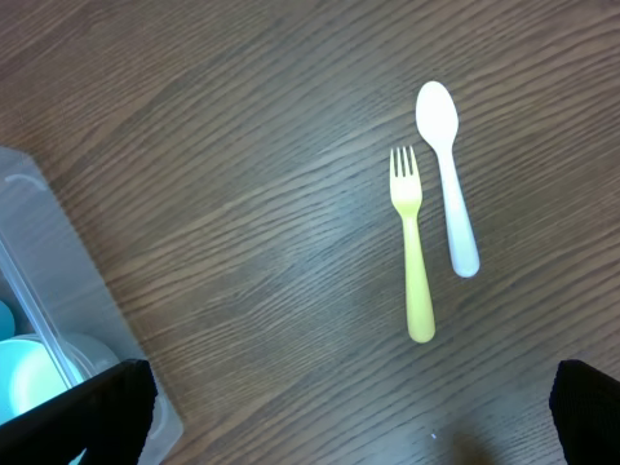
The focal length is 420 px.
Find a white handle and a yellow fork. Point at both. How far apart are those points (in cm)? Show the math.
White handle: at (460, 233), depth: about 34.2 cm
Yellow fork: at (406, 185), depth: about 34.7 cm
Gap in the image plane: about 5.9 cm
Depth gap = 34.7 - 34.2 = 0.5 cm
Straight-line distance = sqrt(gap in the image plane^2 + depth gap^2) = sqrt(5.9^2 + 0.5^2) = 5.9 cm
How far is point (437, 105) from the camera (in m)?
0.339
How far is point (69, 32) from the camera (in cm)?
37.8
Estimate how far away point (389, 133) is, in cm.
35.3
